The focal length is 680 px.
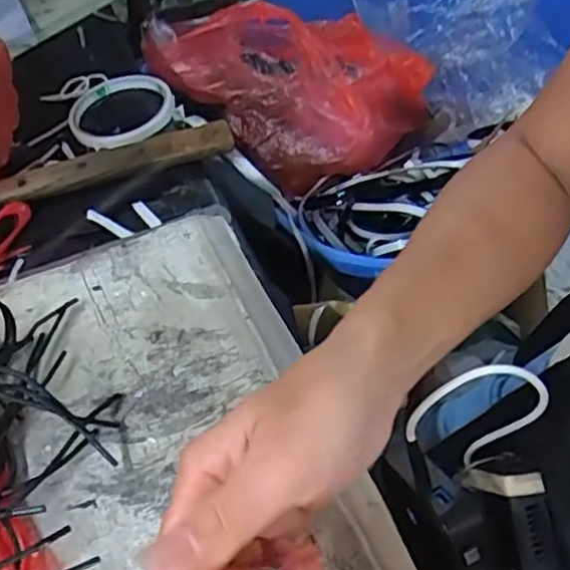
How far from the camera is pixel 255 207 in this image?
0.520 meters

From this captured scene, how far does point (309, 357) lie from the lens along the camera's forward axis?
266mm

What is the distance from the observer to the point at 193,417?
345 mm

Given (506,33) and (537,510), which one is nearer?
(537,510)

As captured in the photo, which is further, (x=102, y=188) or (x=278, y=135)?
(x=278, y=135)

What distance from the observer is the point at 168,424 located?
13.47 inches

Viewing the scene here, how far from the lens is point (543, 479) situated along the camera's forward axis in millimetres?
346

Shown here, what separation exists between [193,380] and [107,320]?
0.070 meters

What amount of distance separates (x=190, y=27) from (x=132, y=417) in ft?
1.642

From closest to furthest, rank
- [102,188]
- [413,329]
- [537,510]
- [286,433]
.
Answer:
1. [286,433]
2. [413,329]
3. [537,510]
4. [102,188]

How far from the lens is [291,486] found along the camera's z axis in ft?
0.749

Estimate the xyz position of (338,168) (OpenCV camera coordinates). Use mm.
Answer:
(57, -124, 722)

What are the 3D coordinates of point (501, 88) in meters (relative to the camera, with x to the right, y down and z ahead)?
(0.252, -0.229, 0.795)

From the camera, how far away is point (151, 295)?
399mm

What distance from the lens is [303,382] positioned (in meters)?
0.251

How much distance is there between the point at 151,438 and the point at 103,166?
9.36 inches

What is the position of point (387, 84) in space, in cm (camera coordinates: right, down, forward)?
(12.1, -23.5, 80.3)

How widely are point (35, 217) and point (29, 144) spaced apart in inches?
4.17

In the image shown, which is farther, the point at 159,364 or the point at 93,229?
the point at 93,229

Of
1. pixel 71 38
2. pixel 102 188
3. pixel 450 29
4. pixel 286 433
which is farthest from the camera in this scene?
pixel 450 29

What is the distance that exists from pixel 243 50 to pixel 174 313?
0.475m

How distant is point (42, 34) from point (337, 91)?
294 millimetres

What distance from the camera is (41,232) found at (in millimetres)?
475
